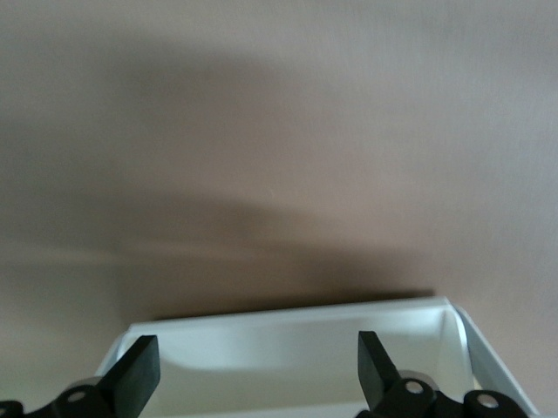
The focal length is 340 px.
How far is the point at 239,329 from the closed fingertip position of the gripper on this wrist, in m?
0.103

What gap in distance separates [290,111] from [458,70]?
10.1cm

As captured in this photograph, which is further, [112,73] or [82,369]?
[82,369]

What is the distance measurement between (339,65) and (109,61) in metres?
0.133

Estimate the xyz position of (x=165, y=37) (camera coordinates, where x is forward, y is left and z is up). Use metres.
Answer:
(0.188, 0.065, 0.099)

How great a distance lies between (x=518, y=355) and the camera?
308mm

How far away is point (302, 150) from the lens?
0.718 feet

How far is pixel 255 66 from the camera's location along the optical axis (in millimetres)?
196

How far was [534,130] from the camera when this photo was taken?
0.214 m

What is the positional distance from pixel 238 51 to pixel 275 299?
0.183 metres

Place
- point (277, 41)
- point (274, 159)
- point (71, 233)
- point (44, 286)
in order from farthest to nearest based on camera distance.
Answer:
point (44, 286)
point (71, 233)
point (274, 159)
point (277, 41)

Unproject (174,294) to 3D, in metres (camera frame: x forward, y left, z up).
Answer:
(0.271, 0.086, -0.066)

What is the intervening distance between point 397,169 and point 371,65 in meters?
0.068

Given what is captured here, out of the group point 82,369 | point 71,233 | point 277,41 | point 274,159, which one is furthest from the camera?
point 82,369

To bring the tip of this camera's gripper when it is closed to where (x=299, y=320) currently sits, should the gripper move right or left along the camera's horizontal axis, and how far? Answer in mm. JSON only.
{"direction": "right", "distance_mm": 24}

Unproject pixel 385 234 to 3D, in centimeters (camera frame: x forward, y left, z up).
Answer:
(24.8, -7.6, -1.6)

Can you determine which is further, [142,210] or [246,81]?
[142,210]

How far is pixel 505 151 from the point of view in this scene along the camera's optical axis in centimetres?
22.0

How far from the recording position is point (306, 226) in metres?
0.244

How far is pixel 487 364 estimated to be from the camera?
220 millimetres

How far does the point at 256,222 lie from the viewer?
0.794 feet

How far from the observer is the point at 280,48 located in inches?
7.56

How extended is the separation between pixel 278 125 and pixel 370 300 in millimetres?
159

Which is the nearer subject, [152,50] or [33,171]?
[152,50]

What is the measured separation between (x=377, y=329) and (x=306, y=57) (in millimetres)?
202

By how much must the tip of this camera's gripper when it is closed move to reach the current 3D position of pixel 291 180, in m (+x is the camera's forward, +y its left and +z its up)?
(0.064, -0.017, 0.084)

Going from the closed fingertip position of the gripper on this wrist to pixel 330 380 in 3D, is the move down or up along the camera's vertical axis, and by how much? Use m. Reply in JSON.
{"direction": "down", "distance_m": 0.082}
